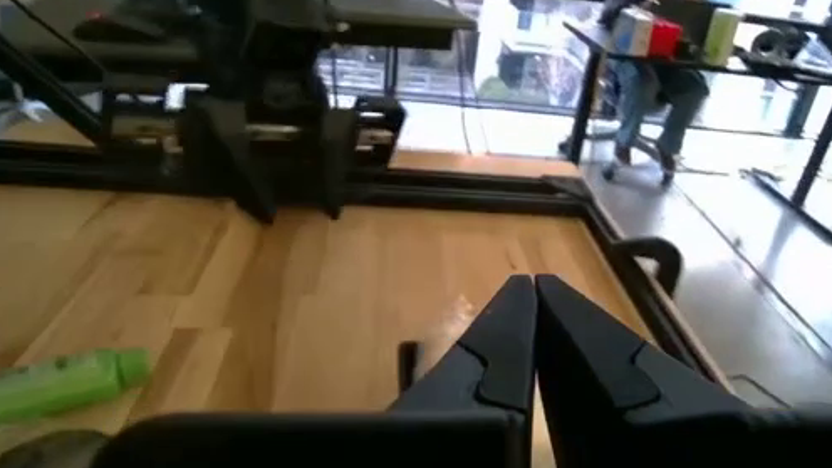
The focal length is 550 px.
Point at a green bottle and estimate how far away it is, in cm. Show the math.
Pixel: (32, 391)
Edges: (40, 364), (55, 414)
Size in the image = √((55 − 40)² + (414 − 364)²) = 52 px
Real size ≈ 3.2 cm
Distance = focal length × real size / size in the image = 550 × 3.2 / 52 = 33.8 cm
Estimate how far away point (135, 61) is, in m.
0.849
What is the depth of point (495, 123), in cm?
356.1
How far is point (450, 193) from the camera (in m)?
0.681
